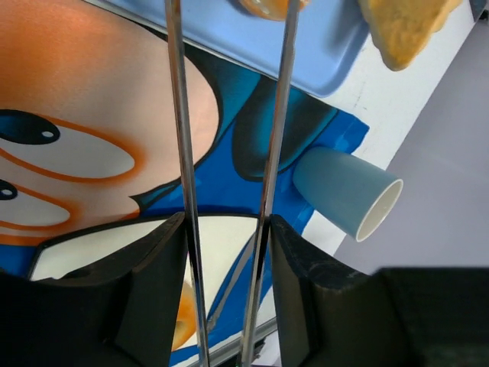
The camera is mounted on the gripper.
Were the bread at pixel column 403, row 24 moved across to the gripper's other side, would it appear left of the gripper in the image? yes
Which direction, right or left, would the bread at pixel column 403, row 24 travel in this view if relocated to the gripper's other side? left
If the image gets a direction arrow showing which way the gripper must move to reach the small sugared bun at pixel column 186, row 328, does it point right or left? left
